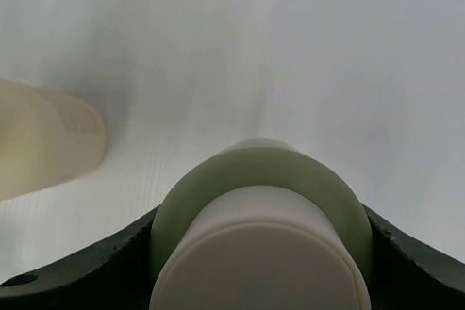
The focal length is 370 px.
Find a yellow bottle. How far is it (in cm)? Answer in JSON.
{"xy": [37, 138], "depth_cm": 22.1}
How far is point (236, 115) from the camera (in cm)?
34.9
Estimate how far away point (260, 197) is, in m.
0.093
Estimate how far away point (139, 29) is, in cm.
33.3
